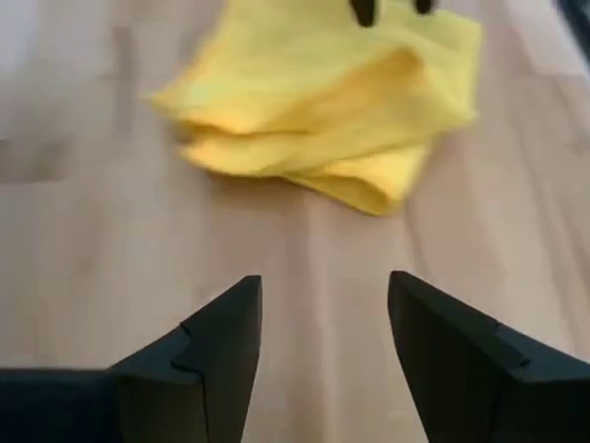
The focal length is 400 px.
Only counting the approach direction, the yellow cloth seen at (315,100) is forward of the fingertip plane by 11.7 centimeters.
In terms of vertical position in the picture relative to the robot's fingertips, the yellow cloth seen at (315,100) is further up.
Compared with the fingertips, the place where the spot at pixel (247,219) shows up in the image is higher.
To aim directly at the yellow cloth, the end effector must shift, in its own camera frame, up.
